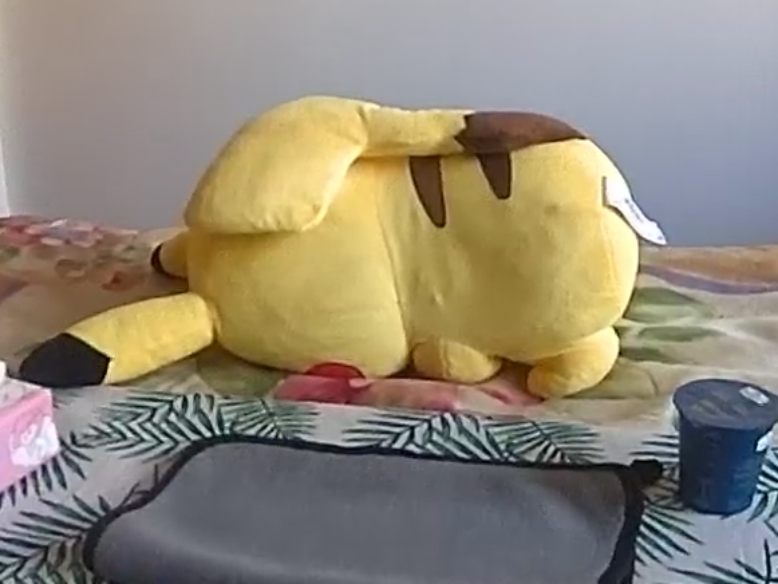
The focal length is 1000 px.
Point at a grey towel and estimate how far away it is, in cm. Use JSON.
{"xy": [421, 549], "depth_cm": 54.0}
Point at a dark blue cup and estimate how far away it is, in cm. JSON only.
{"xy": [726, 415], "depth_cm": 58.1}
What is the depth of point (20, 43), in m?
1.884
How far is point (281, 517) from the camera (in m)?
0.574
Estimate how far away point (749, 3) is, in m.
1.599
